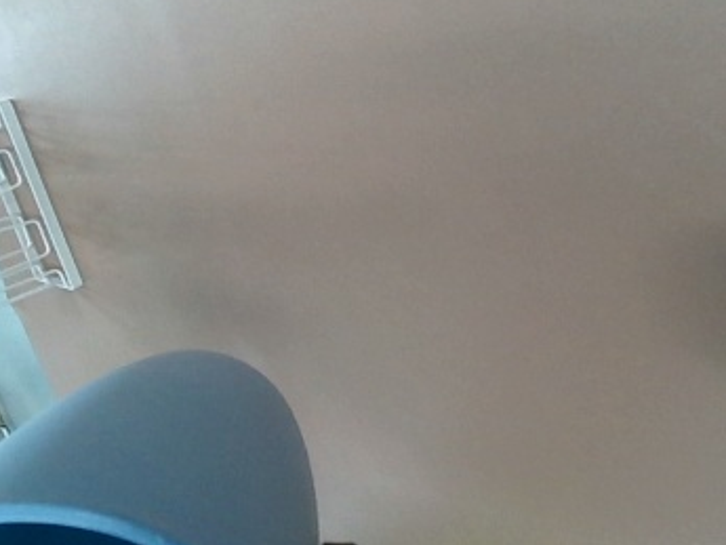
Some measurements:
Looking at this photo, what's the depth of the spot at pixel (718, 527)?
389 mm
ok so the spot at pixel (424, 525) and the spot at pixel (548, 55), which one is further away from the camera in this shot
The spot at pixel (424, 525)
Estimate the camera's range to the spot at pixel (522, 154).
390 mm
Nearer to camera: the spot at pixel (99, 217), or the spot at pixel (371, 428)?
The spot at pixel (371, 428)
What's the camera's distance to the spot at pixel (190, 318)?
778 mm
